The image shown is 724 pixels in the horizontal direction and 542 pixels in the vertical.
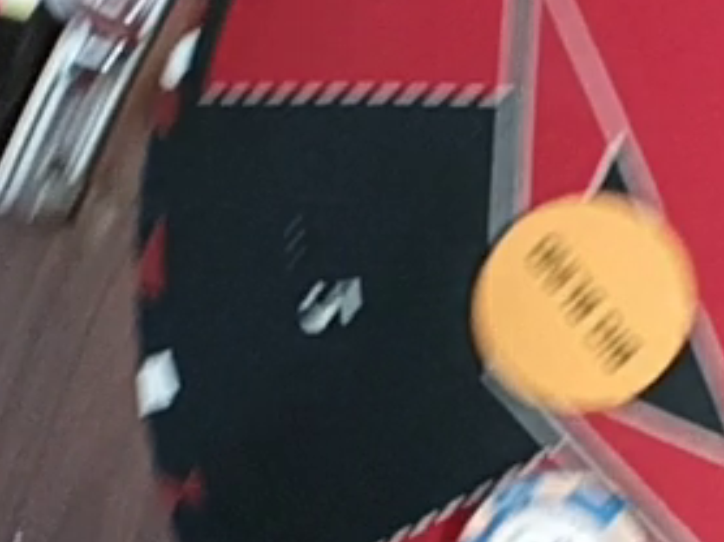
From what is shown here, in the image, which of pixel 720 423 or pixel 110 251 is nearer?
pixel 720 423

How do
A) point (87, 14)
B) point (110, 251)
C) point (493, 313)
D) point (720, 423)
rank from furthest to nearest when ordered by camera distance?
point (110, 251)
point (87, 14)
point (493, 313)
point (720, 423)

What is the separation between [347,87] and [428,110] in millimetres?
25

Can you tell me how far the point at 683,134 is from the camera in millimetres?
198

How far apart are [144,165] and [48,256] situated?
0.043 metres

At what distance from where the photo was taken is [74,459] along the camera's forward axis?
24.2 centimetres

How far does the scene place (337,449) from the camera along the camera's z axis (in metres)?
0.212

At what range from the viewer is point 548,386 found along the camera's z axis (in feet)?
0.634

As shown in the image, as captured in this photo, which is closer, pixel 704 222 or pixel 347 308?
pixel 704 222

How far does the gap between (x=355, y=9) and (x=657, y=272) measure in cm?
11.2

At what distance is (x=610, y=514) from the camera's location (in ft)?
0.577

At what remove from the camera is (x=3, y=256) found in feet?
0.880

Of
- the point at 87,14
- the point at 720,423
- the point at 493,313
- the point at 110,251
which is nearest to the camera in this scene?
the point at 720,423

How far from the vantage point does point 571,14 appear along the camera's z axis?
0.707ft

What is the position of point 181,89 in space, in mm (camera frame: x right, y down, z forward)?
(-54, -52, 252)

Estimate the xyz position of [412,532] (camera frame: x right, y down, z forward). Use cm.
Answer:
(1.1, 6.1, 20.1)

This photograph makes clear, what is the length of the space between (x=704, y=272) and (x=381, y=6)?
114 mm

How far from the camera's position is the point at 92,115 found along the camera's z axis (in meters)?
0.253

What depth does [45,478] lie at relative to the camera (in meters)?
0.245

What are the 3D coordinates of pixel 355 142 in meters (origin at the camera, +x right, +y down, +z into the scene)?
(-0.002, -0.033, 0.229)

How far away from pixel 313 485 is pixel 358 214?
2.69 inches

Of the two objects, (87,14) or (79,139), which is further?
(79,139)

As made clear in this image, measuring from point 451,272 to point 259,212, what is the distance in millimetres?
57
